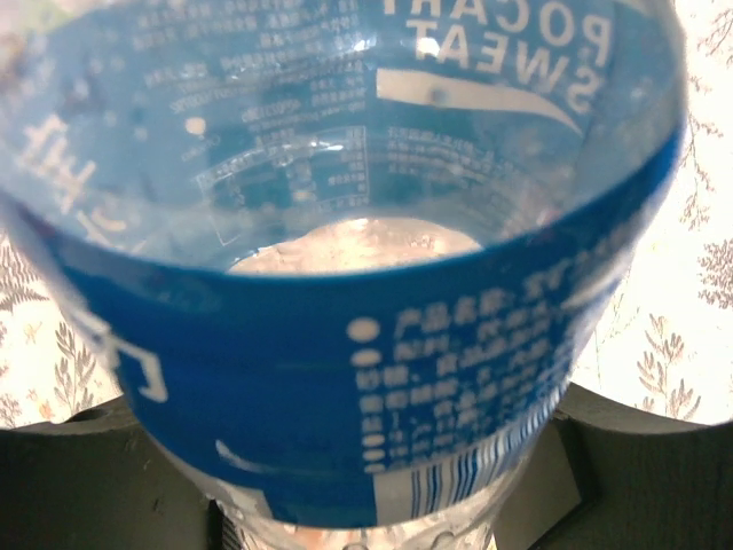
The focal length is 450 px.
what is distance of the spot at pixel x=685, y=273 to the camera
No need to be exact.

26 cm.

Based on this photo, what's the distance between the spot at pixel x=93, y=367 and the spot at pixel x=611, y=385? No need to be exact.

36 cm.

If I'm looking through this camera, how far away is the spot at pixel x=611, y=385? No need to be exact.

27 cm.

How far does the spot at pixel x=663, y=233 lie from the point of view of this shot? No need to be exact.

26 cm.

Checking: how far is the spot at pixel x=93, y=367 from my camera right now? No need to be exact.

33 cm.

